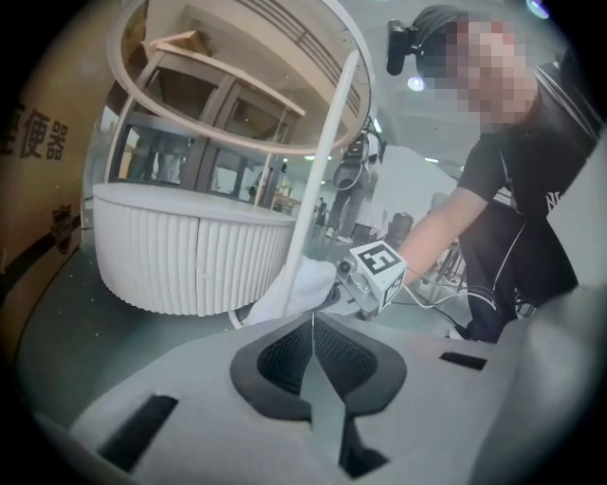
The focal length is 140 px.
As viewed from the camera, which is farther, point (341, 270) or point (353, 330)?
point (341, 270)

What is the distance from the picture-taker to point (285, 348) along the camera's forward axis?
7.0 centimetres

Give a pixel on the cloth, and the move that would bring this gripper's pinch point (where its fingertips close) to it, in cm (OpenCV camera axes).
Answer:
(298, 289), offset (-1.6, -0.4, 3.9)

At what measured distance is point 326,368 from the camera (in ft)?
0.266

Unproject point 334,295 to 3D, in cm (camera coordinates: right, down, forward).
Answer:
(4.1, 7.6, 20.1)

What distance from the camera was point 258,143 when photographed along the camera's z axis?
534 mm

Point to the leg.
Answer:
[311,181]

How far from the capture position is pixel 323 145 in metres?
0.098

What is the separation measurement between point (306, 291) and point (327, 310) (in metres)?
0.052

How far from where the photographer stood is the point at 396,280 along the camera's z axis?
18.3 centimetres

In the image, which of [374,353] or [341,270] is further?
[341,270]

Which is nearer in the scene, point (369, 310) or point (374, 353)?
point (374, 353)

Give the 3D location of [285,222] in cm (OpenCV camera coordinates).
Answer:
(-3.5, -3.6, 23.4)

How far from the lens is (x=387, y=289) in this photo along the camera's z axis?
6.85 inches

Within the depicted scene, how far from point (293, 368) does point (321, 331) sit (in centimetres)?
3.2

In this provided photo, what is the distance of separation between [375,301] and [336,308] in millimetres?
57

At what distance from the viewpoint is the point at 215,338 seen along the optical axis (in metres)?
0.064

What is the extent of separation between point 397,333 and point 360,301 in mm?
128

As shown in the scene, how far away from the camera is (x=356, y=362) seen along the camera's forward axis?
0.060m
